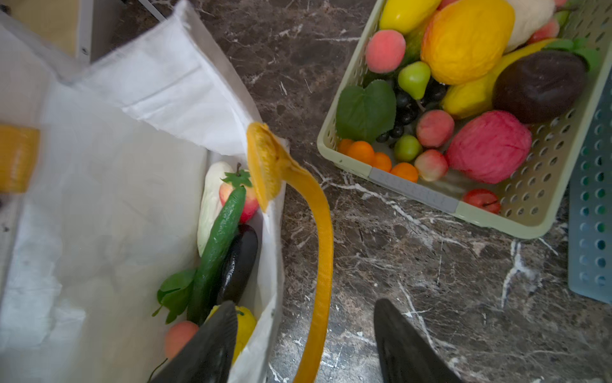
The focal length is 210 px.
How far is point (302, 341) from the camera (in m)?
0.278
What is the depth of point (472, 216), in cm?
18.5
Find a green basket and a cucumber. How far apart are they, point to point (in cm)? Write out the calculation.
Green basket: at (490, 217), depth ~ 18.1 cm
Cucumber: at (218, 242), depth ~ 25.4 cm
Offset across the image ~ 26.3 cm
Depth offset = 25.4 - 18.1 = 7.3 cm
Straight-line distance = sqrt(offset across the image**2 + depth offset**2) = sqrt(26.3**2 + 7.3**2) = 27.3 cm
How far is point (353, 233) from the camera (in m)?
0.288
